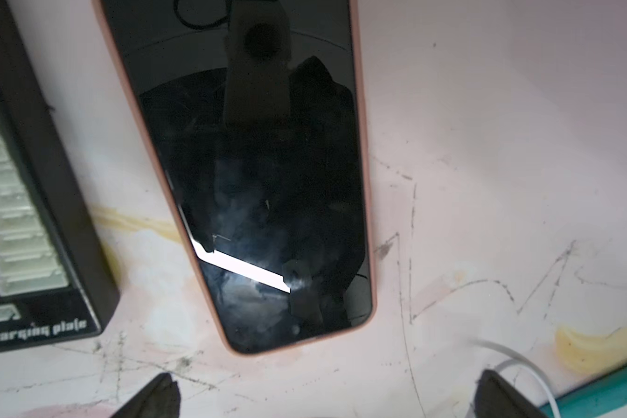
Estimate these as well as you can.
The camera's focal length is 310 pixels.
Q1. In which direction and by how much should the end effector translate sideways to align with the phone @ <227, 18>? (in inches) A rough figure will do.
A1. 1 in left

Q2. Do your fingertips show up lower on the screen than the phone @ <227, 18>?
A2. Yes

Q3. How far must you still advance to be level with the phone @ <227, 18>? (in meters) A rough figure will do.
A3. Roughly 0.04 m

